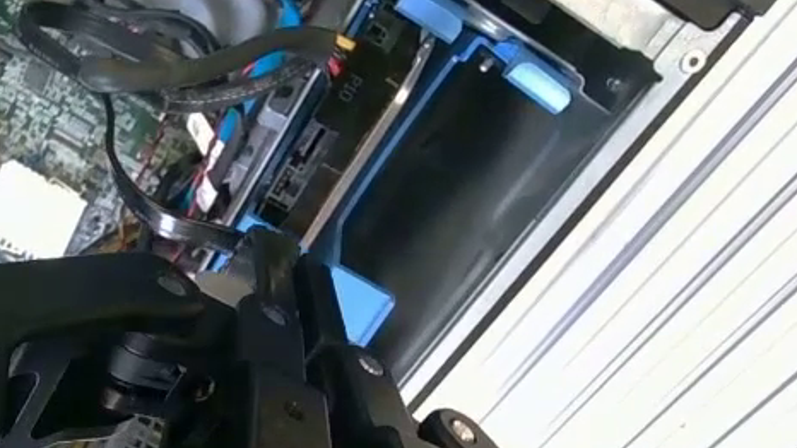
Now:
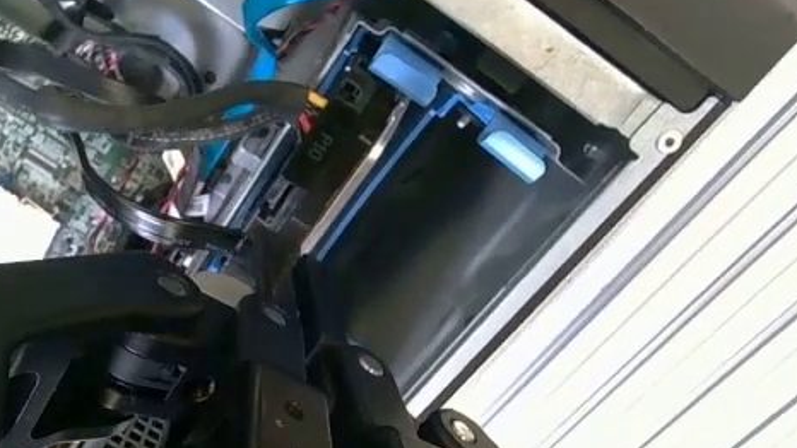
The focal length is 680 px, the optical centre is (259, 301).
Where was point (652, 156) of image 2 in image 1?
[676, 77]
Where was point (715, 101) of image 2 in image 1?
[738, 17]
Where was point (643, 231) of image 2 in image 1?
[665, 185]
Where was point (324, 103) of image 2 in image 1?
[352, 46]
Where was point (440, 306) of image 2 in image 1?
[469, 251]
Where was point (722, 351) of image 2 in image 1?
[749, 303]
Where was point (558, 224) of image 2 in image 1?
[585, 155]
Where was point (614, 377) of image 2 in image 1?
[641, 333]
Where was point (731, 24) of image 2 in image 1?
out of view
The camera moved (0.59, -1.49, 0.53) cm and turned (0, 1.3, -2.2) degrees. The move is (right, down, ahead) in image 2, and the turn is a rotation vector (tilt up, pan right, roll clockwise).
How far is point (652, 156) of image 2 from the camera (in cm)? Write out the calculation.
Same point in image 1: (676, 77)
Lens distortion: small
With the camera's turn undone = (676, 77) rotated by (0, -1.3, 2.2) degrees = (663, 96)
Disparity in y = 96 - 156 = -60 px
Pixels from centre = 96 - 301 = -205 px
Depth = (focal length × move down - pixels from centre × move ahead) / disparity = (680 × (-1.49) - (-205) × 0.53) / (-60) = (-1013.2 - (-108.65)) / (-60) = -904.55 / (-60) = 15.1 cm
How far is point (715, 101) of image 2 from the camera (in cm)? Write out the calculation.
Same point in image 1: (738, 17)
Lens distortion: small
With the camera's turn undone = (738, 17) rotated by (0, -1.3, 2.2) degrees = (726, 39)
Disparity in y = 39 - 101 = -62 px
Pixels from centre = 39 - 301 = -262 px
Depth = (focal length × move down - pixels from centre × move ahead) / disparity = (680 × (-1.49) - (-262) × 0.53) / (-62) = (-1013.2 - (-138.86)) / (-62) = -874.34 / (-62) = 14.1 cm
